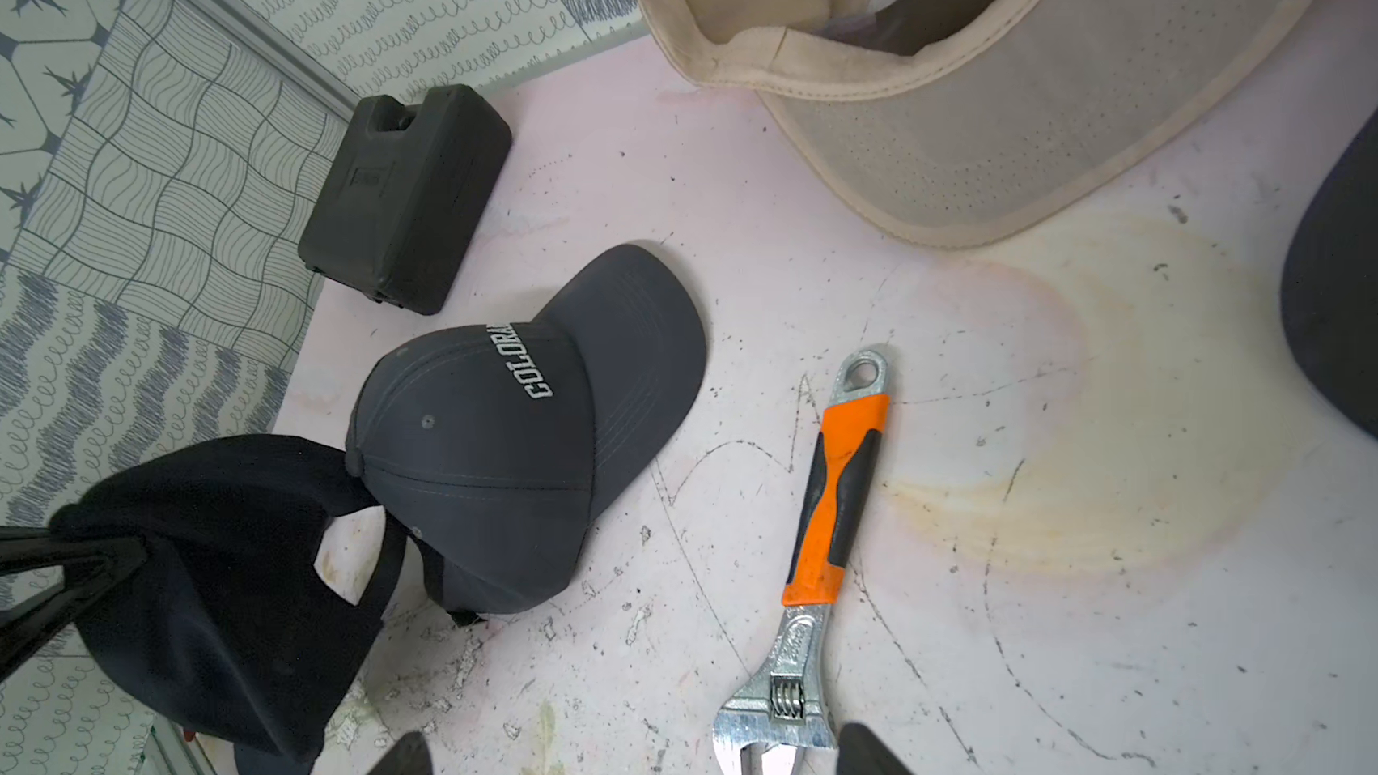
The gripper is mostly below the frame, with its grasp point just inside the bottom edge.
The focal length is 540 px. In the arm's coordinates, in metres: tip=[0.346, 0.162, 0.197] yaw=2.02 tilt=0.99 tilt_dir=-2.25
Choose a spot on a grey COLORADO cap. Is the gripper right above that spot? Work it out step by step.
Grey COLORADO cap: at (493, 445)
Going straight down, the gripper lands at: (857, 720)
Gap right in the image: about -0.154 m
Gap up in the image: about 0.125 m
Image right, in the arm's axes = (cos(yaw), sin(yaw)) = (cos(2.02), sin(2.02)) = (-0.434, 0.901)
Image up, in the arm's axes = (-sin(yaw), cos(yaw)) = (-0.901, -0.434)
Move = gap right * image right + gap up * image up = -0.154 * (-0.434, 0.901) + 0.125 * (-0.901, -0.434) = (-0.046, -0.193) m
Goal = tip + move = (0.346, 0.162) + (-0.046, -0.193) = (0.300, -0.031) m
Distance to move = sqrt((-0.046)^2 + (-0.193)^2) = 0.198 m
Lined up (within 0.02 m)? 0.198 >= 0.02, so no
